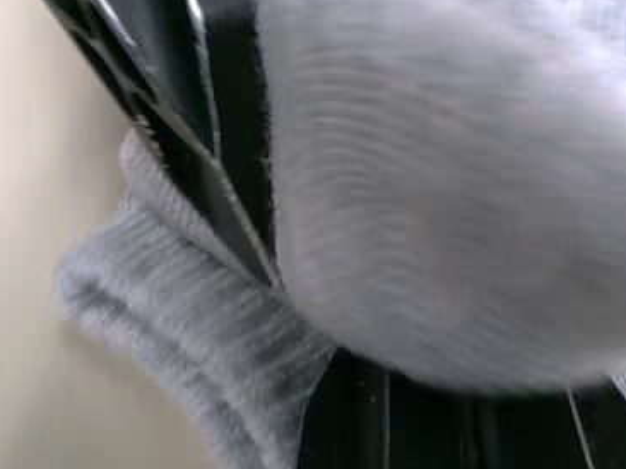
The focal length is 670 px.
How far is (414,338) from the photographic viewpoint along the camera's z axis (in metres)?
0.062

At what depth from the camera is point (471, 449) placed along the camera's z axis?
0.061 m

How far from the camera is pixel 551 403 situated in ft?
0.203

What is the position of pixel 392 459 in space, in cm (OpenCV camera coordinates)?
(0.7, 2.0, 6.1)

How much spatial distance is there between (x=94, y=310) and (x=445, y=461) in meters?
0.058

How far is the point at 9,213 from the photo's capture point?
105 millimetres

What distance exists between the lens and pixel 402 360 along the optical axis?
0.063 metres

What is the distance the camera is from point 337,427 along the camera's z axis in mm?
63

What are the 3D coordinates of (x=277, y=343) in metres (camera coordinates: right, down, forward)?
(-0.004, 0.013, 0.085)

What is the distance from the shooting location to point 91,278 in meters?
0.100

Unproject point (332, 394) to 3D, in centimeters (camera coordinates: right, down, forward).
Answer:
(0.2, 1.5, 6.3)

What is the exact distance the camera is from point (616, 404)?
6.2cm

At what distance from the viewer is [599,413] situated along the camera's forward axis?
0.061 meters
